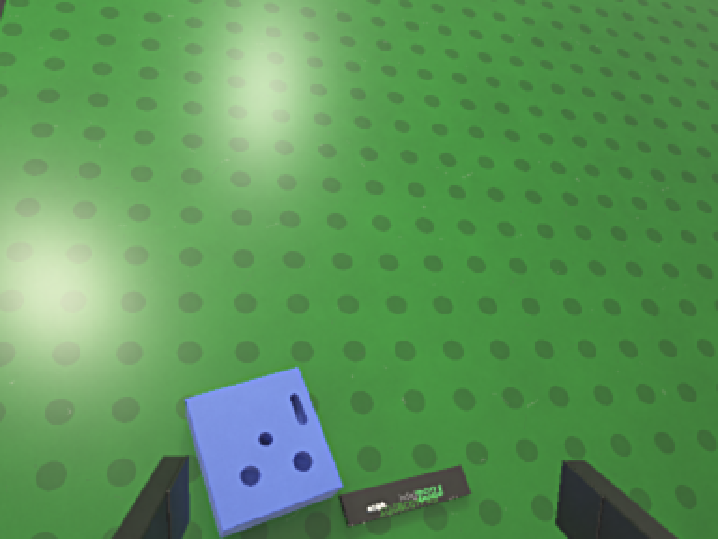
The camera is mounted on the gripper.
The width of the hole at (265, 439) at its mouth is 0.007m.
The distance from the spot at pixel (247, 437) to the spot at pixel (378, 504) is 0.078m.
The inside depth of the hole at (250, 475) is 0.009m.
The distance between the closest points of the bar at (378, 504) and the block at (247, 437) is 0.004m.
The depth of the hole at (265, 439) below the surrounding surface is 0.011m.
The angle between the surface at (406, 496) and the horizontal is 0°.
